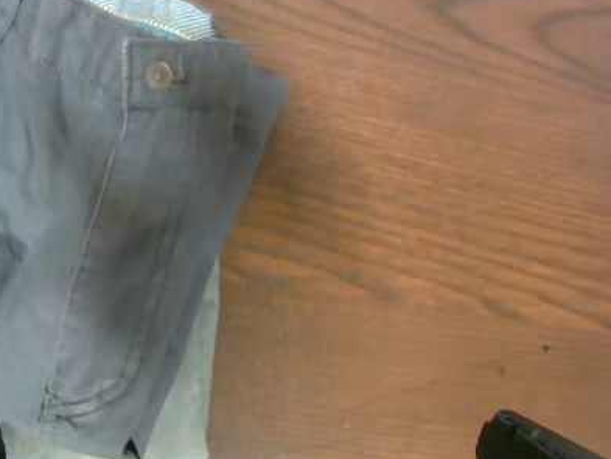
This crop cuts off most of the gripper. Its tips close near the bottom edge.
Input: Is the waistband at (103, 49) rightward of where the gripper currently is?
Output: No
Input: Teleop check — nudging the hand 0.4 m forward, would it still be short of the waistband at (103, 49)?
Output: No
Input: Going by the picture from the wrist, should the gripper shift up or shift down to point at the waistband at (103, 49)?
Output: Up
